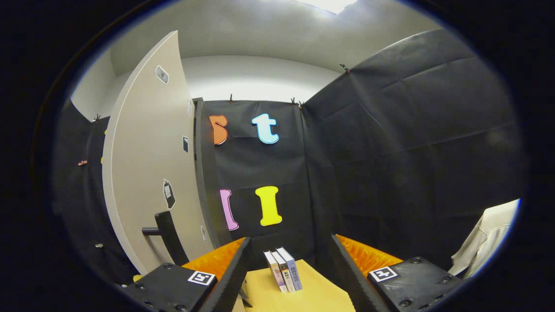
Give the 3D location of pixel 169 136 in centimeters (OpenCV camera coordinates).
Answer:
(-7.6, -1.7, 9.1)

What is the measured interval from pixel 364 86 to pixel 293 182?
1.012 ft

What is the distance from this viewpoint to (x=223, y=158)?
14.03 inches

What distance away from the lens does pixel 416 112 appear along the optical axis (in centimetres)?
15.8

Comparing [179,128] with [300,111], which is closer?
[179,128]

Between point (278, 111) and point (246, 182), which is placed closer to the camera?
point (246, 182)

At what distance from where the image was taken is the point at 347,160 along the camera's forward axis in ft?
0.995

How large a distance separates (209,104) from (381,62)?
41.8cm

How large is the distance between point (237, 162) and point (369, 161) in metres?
0.286

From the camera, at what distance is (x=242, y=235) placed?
1.046ft

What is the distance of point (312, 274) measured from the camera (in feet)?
0.684

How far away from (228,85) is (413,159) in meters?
0.544

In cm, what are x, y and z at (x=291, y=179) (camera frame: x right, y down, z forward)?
(3.5, 7.0, 40.3)

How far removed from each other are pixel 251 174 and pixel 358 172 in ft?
0.787

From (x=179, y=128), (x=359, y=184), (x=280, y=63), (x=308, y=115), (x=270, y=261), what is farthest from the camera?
(x=280, y=63)

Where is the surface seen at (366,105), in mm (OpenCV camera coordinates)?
(163, -111, 246)

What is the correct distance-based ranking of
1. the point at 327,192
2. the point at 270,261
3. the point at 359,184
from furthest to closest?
the point at 327,192 → the point at 359,184 → the point at 270,261

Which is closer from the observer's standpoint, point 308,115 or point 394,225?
point 394,225

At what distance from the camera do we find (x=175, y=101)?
0.331 ft

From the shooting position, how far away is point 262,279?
211 millimetres

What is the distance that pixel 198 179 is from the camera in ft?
0.456

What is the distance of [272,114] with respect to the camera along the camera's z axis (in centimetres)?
44.6

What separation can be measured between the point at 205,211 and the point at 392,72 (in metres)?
0.352
